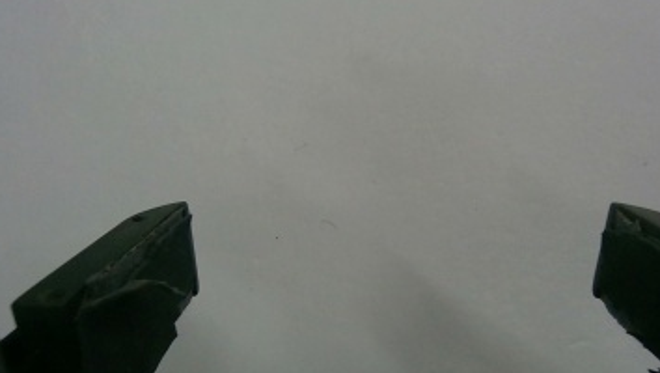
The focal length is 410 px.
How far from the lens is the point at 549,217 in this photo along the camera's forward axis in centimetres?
15.2

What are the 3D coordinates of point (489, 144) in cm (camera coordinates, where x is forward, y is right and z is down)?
(16.9, 6.8, -1.8)

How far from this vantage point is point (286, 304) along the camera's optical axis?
0.485 ft

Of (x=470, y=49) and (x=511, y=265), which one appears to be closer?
(x=511, y=265)

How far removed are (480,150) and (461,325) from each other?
0.073m

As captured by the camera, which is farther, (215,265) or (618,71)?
(618,71)

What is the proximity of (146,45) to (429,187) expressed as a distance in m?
0.160

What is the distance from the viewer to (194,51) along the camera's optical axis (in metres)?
0.209

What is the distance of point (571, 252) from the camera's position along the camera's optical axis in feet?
0.475

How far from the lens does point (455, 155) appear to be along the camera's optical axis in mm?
168

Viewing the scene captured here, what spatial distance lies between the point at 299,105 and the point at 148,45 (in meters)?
0.090

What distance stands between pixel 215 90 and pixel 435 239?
0.123 metres

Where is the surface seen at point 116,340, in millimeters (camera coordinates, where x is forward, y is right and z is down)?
(64, -33, 24)

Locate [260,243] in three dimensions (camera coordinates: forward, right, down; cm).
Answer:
(16.0, -2.7, 2.2)

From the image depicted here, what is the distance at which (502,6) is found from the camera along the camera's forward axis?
0.204 metres

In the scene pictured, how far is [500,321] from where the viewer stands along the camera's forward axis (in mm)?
137

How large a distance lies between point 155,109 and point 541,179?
174mm

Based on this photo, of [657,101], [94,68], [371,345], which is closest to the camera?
[371,345]

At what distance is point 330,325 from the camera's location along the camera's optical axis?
0.143 metres

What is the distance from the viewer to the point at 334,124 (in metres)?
0.181

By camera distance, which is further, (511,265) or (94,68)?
(94,68)

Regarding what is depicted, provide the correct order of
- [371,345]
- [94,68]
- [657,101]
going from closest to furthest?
[371,345] → [657,101] → [94,68]

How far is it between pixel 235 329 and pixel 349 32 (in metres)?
0.148
